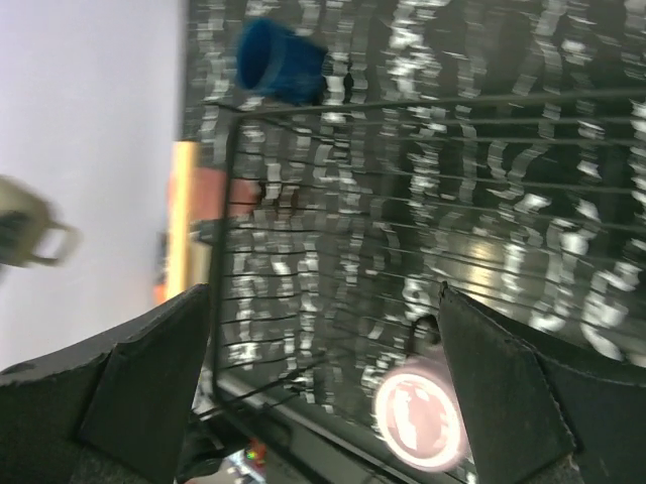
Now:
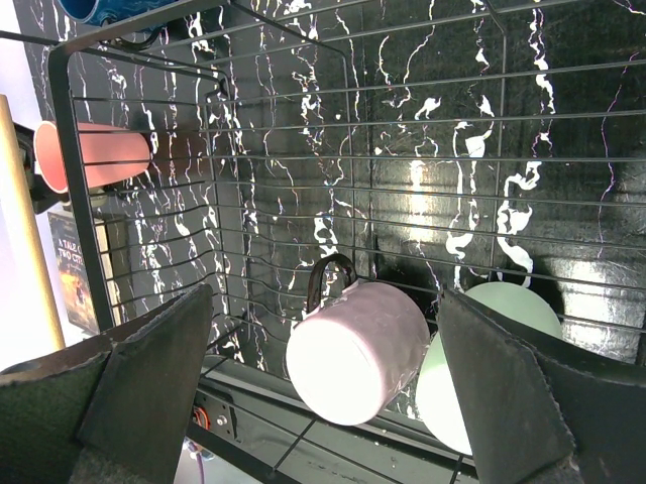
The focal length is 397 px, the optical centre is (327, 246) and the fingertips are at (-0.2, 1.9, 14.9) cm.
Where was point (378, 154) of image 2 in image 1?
[475, 233]
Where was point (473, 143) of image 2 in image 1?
[567, 238]
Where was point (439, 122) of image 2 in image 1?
[538, 216]
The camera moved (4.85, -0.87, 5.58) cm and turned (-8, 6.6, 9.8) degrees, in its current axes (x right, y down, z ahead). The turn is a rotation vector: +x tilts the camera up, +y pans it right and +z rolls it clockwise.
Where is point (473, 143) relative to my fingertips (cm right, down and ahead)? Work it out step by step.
In image 1: (567, 238)
Lens distortion: small, but the point shifts too little to triangulate reliably
Depth by eye ≈ 29.2 cm
Right of the camera ≈ 10.9 cm
Down from the camera ≈ -7.6 cm
From the fingertips = (right, down, depth) − fingertips = (10.9, -7.6, 29.2) − (-0.2, 1.9, 14.9) = (11.1, -9.5, 14.3) cm
If I closed now, would that point be between the fingertips? no
